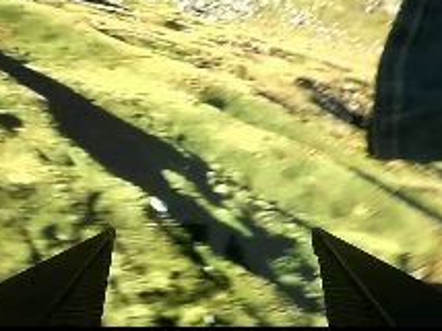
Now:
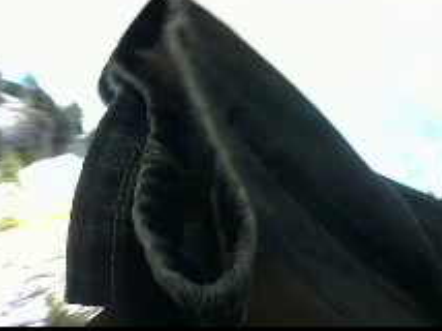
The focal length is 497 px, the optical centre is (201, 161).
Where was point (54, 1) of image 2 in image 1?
out of view
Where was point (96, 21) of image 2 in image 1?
out of view
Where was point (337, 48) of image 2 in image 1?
out of view
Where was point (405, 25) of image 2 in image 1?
out of view
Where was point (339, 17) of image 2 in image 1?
out of view
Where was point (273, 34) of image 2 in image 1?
out of view
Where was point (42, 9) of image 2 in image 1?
out of view
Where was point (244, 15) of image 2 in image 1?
out of view
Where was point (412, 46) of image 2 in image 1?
out of view
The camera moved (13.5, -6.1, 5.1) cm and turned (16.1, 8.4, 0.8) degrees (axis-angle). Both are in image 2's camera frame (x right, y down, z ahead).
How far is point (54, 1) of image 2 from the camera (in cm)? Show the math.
Match in image 1: out of view, so can't triangulate
Estimated depth ≈ 43.0 cm
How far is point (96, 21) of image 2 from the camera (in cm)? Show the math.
Match in image 1: out of view, so can't triangulate
Estimated depth ≈ 42.5 cm
